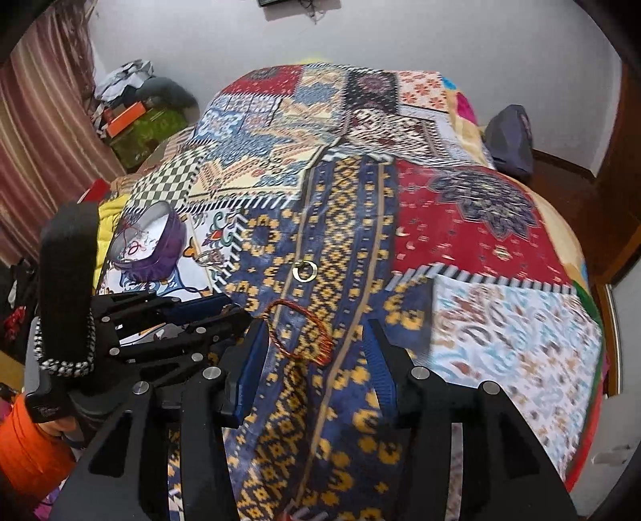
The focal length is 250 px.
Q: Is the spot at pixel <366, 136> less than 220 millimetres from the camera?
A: No.
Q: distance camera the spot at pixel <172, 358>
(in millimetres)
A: 117 millimetres.
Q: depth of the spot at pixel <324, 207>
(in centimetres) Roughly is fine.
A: 23 centimetres.
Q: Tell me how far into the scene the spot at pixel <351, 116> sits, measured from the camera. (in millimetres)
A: 496 millimetres.
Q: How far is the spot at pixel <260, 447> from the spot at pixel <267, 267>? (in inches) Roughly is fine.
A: 6 inches.
